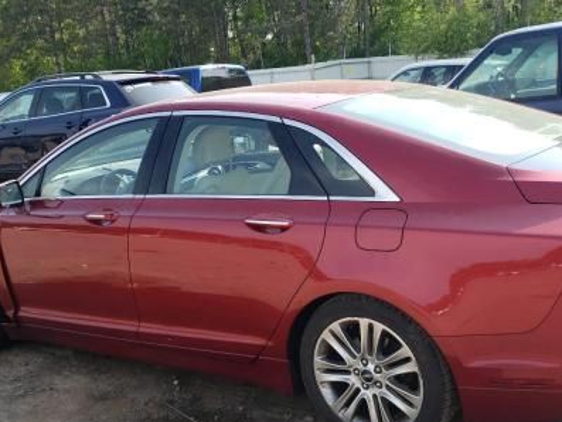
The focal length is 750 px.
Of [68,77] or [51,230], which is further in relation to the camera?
[68,77]

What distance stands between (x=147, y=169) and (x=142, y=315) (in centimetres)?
77

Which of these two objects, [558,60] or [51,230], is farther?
[558,60]

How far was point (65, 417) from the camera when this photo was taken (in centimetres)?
406

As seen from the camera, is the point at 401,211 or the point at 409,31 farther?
the point at 409,31

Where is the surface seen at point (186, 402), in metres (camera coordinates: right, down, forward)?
(-0.52, 1.04, 4.06)

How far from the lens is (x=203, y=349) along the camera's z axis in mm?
3783

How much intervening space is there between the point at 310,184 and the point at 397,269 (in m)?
0.60

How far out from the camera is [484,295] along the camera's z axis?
2837 mm

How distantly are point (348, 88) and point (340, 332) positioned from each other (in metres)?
1.38

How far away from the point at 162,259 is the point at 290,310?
0.81m

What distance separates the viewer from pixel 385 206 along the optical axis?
10.2ft

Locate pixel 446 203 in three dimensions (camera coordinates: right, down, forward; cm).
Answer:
(66, -3, 298)

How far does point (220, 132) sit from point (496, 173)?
1466mm

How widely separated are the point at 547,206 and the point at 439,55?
29.2m

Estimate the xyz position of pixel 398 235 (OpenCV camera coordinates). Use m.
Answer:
(0.48, 0.10, 3.04)

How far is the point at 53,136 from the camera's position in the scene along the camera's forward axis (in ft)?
34.6

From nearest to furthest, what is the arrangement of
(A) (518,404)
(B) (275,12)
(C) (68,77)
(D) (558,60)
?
(A) (518,404)
(D) (558,60)
(C) (68,77)
(B) (275,12)

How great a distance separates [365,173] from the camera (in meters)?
3.21

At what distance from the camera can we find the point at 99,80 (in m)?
10.3

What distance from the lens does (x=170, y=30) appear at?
168ft

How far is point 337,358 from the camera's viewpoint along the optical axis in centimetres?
334

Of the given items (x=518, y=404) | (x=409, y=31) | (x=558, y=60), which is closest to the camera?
(x=518, y=404)
